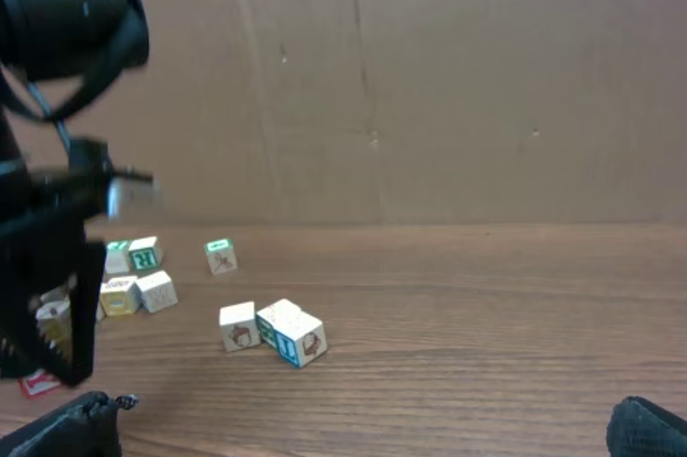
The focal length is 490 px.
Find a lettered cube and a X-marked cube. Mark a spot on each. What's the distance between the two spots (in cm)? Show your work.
Lettered cube: at (219, 249), depth: about 56.8 cm
X-marked cube: at (117, 290), depth: about 50.3 cm
Offset in the image plane: about 9.4 cm
Depth offset = 56.8 - 50.3 = 6.5 cm
Distance = sqrt(offset in the image plane^2 + depth offset^2) = sqrt(9.4^2 + 6.5^2) = 11.4 cm
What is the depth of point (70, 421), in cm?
8.0
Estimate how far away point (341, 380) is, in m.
0.388
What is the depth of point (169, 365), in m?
0.429
